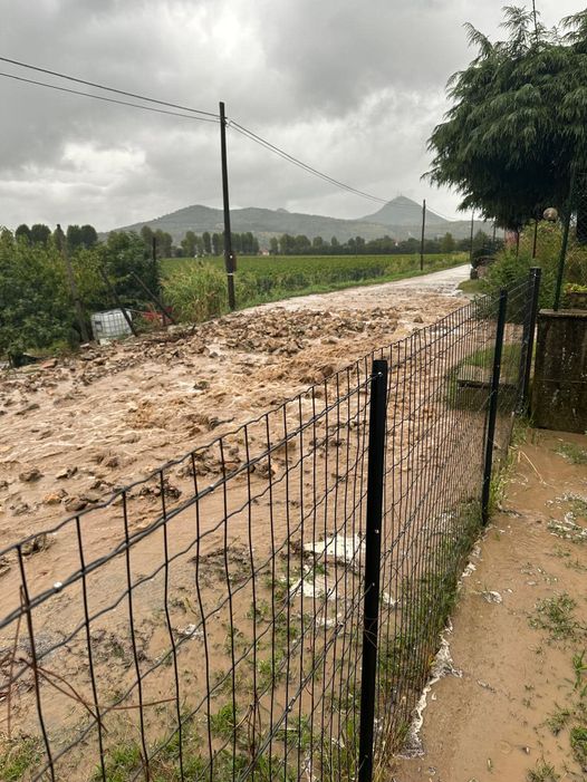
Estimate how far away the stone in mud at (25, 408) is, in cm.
668.8
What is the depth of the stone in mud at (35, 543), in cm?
359.6
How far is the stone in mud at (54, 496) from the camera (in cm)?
429.5
